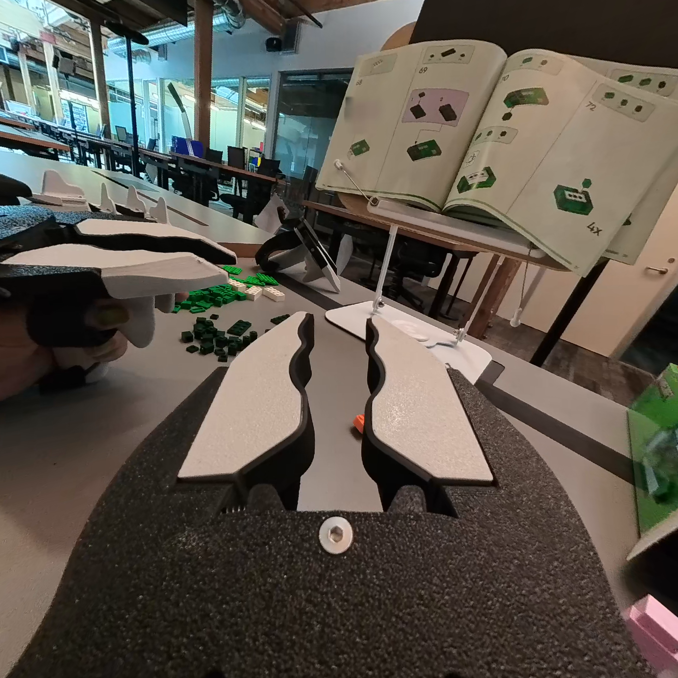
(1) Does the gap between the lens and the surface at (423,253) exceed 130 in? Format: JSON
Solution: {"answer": false}
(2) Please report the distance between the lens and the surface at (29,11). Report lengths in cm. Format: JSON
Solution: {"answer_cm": 455.1}
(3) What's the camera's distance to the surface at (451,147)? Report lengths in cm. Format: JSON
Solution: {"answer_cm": 32.1}
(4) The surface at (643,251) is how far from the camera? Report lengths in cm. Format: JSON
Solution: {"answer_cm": 263.4}
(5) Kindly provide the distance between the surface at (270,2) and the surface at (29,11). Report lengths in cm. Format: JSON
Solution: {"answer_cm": 394.5}
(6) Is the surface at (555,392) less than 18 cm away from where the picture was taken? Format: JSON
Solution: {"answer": false}
